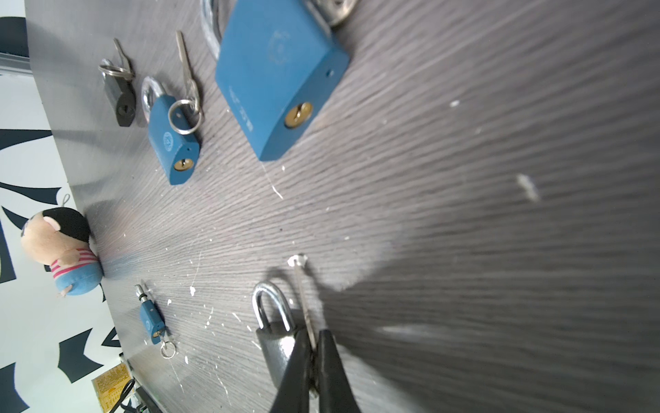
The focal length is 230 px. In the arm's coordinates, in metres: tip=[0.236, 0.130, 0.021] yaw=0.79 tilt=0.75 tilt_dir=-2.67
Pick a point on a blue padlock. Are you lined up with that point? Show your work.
Blue padlock: at (283, 57)
Where the gripper would land, going straight down: (326, 328)
Gap right in the image ≈ -0.003 m
Gap up in the image ≈ 0.095 m
Image right, in the arm's axes = (cos(yaw), sin(yaw)) = (cos(0.79), sin(0.79)) = (0.704, 0.710)
Image up, in the arm's axes = (-sin(yaw), cos(yaw)) = (-0.710, 0.704)
Move = gap right × image right + gap up × image up = -0.003 × (0.704, 0.710) + 0.095 × (-0.710, 0.704) = (-0.070, 0.065) m
Target = tip + move = (0.236, 0.130) + (-0.070, 0.065) = (0.166, 0.195) m
Distance to move = √((-0.070)² + 0.065²) = 0.096 m
Lined up (within 0.02 m)? 0.096 ≥ 0.02, so no
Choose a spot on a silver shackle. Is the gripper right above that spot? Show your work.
Silver shackle: at (266, 287)
Where the gripper would land, going straight down: (326, 328)
Gap right in the image ≈ -0.030 m
Gap up in the image ≈ 0.010 m
Image right, in the arm's axes = (cos(yaw), sin(yaw)) = (cos(0.79), sin(0.79)) = (0.704, 0.710)
Image up, in the arm's axes = (-sin(yaw), cos(yaw)) = (-0.710, 0.704)
Move = gap right × image right + gap up × image up = -0.030 × (0.704, 0.710) + 0.010 × (-0.710, 0.704) = (-0.028, -0.014) m
Target = tip + move = (0.236, 0.130) + (-0.028, -0.014) = (0.208, 0.116) m
Distance to move = √((-0.028)² + (-0.014)²) = 0.031 m
Lined up (within 0.02 m)? 0.031 ≥ 0.02, so no
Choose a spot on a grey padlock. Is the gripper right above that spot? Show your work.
Grey padlock: at (276, 334)
Where the gripper would land, going straight down: (326, 328)
Gap right in the image ≈ -0.021 m
Gap up in the image ≈ -0.008 m
Image right, in the arm's axes = (cos(yaw), sin(yaw)) = (cos(0.79), sin(0.79)) = (0.704, 0.710)
Image up, in the arm's axes = (-sin(yaw), cos(yaw)) = (-0.710, 0.704)
Move = gap right × image right + gap up × image up = -0.021 × (0.704, 0.710) + (-0.008) × (-0.710, 0.704) = (-0.009, -0.021) m
Target = tip + move = (0.236, 0.130) + (-0.009, -0.021) = (0.227, 0.109) m
Distance to move = √((-0.009)² + (-0.021)²) = 0.023 m
Lined up (within 0.02 m)? 0.023 ≥ 0.02, so no
